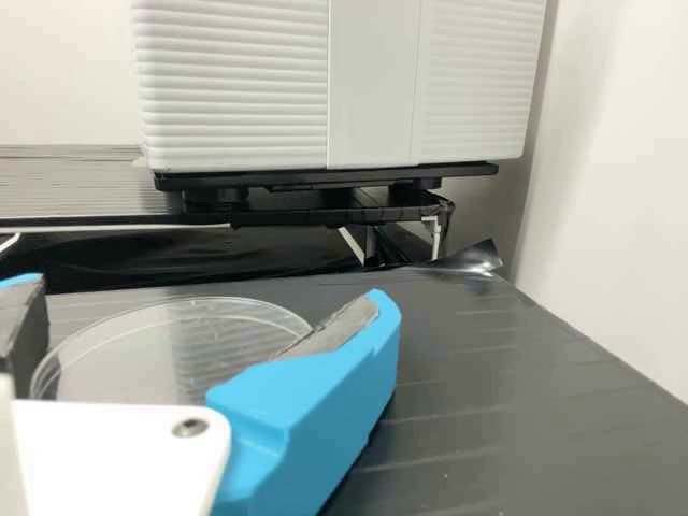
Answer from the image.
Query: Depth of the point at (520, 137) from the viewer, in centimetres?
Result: 38.7
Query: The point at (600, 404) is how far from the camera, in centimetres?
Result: 16.7
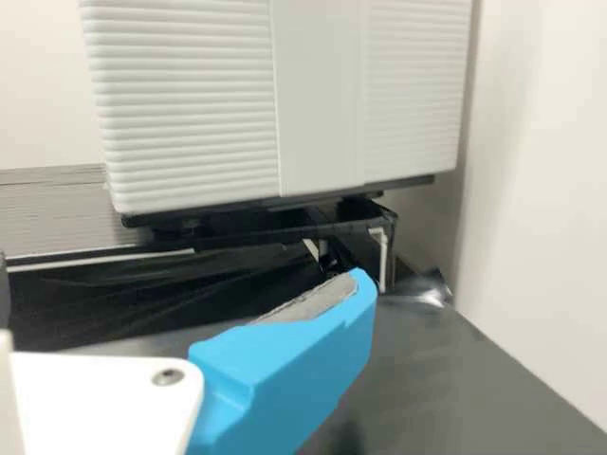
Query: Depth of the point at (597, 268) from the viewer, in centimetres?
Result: 30.5
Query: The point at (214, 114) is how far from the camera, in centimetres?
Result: 31.8
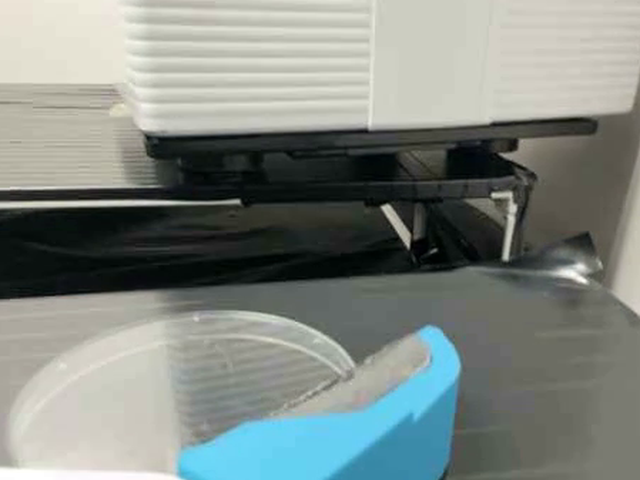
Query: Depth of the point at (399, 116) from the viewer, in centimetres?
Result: 37.1
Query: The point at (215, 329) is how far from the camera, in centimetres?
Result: 22.5
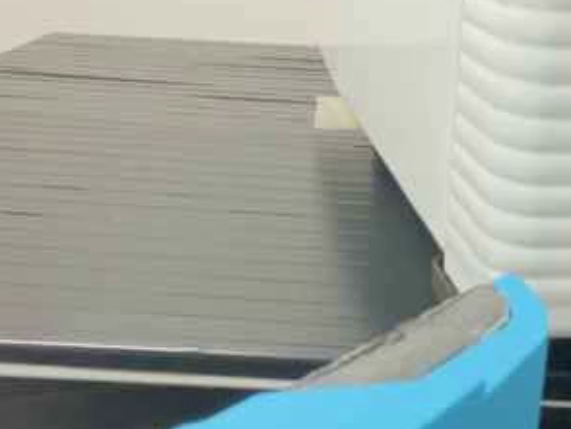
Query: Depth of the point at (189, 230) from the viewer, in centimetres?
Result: 40.1
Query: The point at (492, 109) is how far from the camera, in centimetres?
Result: 19.7
